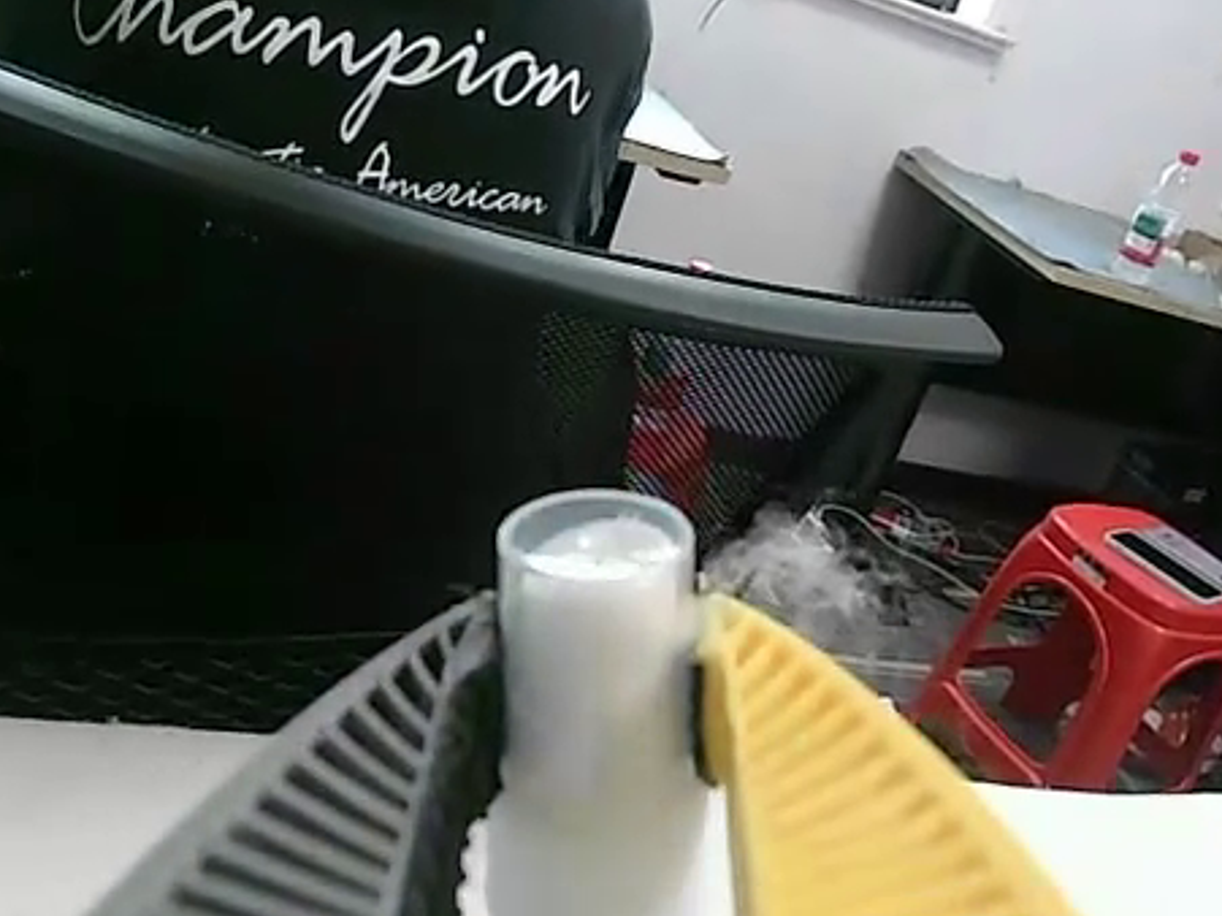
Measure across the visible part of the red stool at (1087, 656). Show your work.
Actual size ≈ 33.0 cm
Endpoints: (988, 592), (1215, 739)
Size in pixels = √((1215 - 988)² + (739 - 592)²) = 270 px
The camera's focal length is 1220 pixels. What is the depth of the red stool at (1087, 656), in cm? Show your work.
Depth = focal length × actual size / size in pixels = 1220 × 33.0 / 270 = 149.1 cm
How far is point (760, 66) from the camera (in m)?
2.243
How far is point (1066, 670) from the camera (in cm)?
168.9
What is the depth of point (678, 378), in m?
0.583
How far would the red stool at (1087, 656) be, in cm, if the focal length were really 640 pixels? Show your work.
Depth = focal length × actual size / size in pixels = 640 × 33.0 / 270 = 78.2 cm
